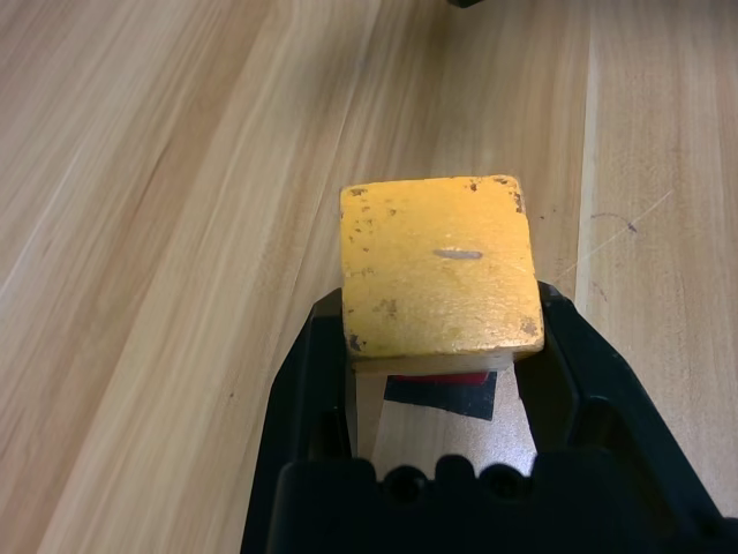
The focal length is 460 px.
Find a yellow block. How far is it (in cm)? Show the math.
Position in the image: (442, 289)
Opposite edges: (344, 283), (533, 269)
Size in the image = sqrt((533 - 344)**2 + (283 - 269)**2) = 190 px
Real size ~ 4.2 cm
Distance = focal length * real size / size in the image = 460 * 4.2 / 190 = 10.2 cm
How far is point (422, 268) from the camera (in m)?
0.103
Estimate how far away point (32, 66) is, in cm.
31.2
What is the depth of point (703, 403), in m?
0.196
